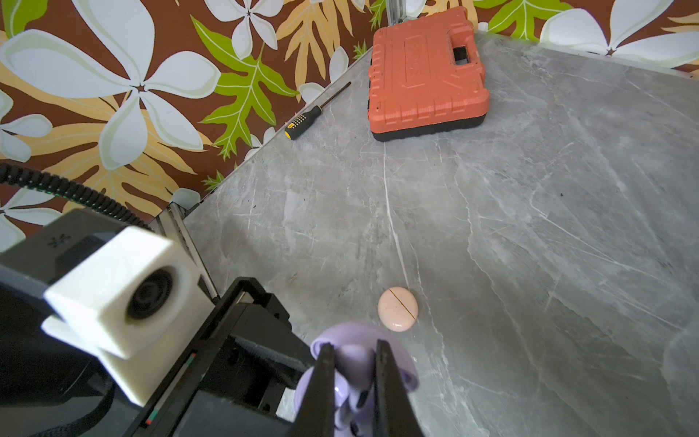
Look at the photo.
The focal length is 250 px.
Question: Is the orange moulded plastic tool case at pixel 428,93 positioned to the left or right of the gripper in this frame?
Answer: From what I can see, right.

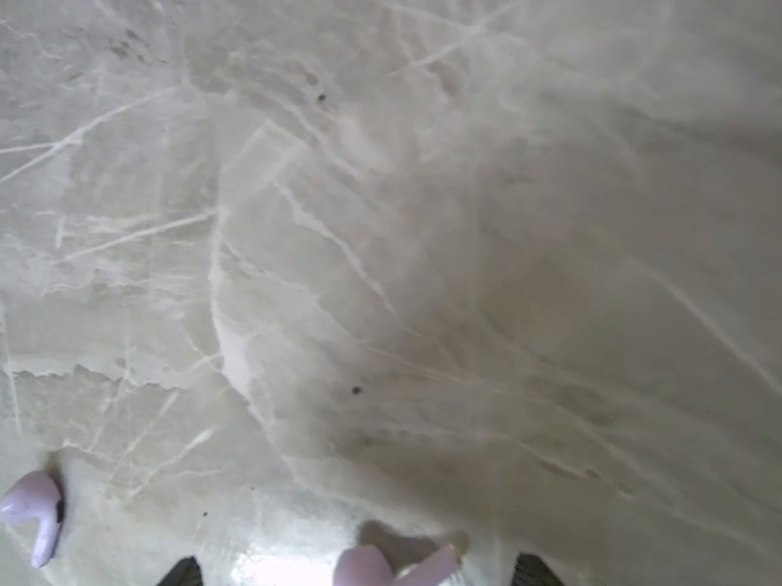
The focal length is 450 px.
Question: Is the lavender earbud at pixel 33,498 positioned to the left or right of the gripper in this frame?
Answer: From what I can see, left.

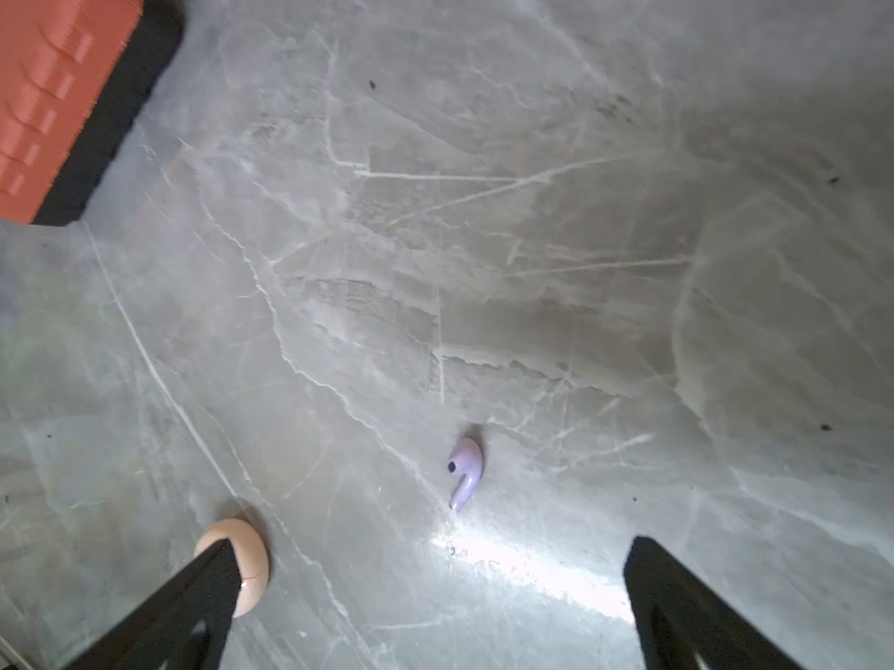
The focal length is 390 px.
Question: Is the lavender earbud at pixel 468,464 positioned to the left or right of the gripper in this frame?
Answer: From what I can see, right.

